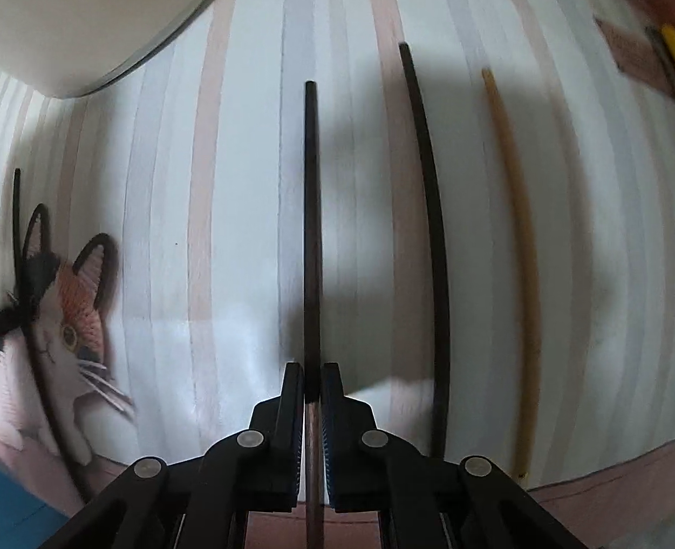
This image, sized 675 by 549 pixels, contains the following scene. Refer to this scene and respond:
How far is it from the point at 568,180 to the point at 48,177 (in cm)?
26.8

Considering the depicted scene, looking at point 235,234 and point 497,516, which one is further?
point 235,234

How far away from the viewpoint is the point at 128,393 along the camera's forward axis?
130 mm

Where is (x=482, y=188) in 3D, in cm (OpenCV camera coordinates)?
(5.6, -3.3, 11.7)

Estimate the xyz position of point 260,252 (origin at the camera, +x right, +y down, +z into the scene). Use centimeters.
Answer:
(-2.9, -0.8, 12.4)

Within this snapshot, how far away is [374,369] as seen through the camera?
121mm

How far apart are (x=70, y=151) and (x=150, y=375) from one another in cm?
13.3

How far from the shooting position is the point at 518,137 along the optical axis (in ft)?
0.379

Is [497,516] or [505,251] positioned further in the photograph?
[505,251]

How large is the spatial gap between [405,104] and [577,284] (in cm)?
10.2

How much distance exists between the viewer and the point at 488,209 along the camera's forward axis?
0.117m

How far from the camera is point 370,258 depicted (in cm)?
12.1

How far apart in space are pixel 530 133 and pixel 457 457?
0.456 feet

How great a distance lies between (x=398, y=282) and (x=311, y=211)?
4.2 centimetres

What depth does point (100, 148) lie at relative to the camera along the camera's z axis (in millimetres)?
130

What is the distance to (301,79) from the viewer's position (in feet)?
0.400

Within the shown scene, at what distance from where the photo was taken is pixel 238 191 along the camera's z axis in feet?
0.408

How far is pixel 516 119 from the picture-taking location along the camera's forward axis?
11.5cm

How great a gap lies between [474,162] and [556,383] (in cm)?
9.8

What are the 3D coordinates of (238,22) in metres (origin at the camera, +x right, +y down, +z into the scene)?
(-0.046, -0.124, 0.123)
